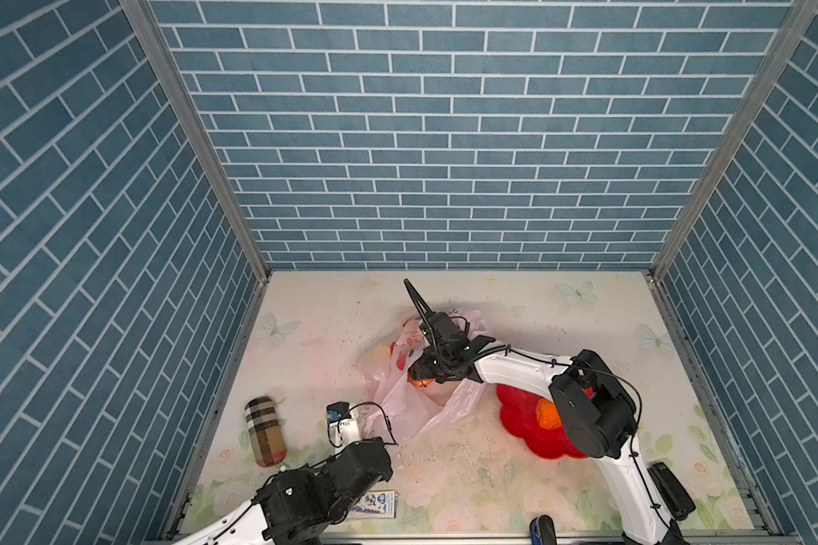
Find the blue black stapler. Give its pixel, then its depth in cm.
(543, 523), 75.8 cm
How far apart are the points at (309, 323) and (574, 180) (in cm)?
78.2
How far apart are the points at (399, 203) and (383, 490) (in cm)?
69.1
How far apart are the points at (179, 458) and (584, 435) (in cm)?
83.0
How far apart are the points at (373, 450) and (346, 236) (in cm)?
72.5
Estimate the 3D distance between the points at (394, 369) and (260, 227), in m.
0.585
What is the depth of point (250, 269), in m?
1.226
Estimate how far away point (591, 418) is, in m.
0.566
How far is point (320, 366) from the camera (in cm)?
103.9
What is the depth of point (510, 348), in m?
0.686
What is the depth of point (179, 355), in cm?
88.0
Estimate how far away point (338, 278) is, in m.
1.232
